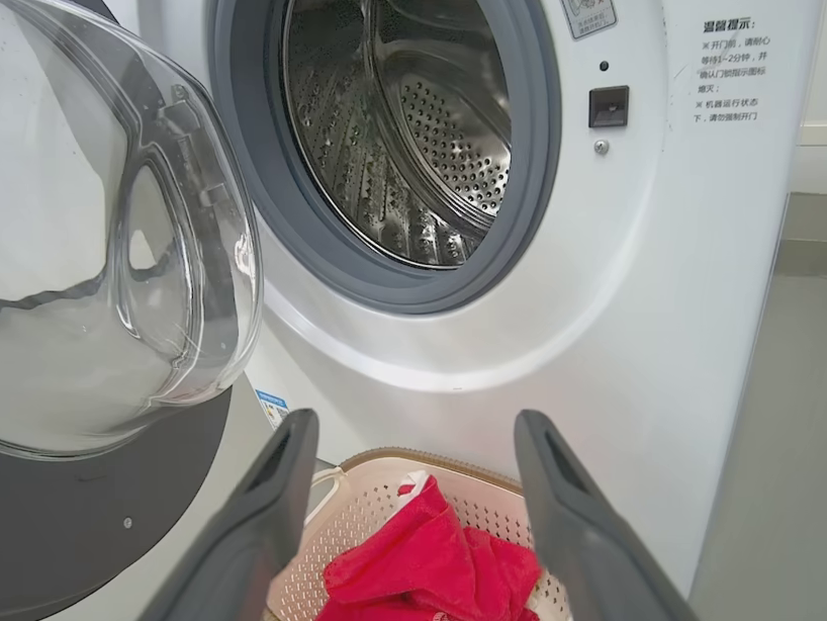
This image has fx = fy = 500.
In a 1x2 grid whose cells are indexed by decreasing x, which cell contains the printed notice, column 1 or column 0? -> Column 0.
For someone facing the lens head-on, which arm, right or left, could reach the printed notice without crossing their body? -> Left.
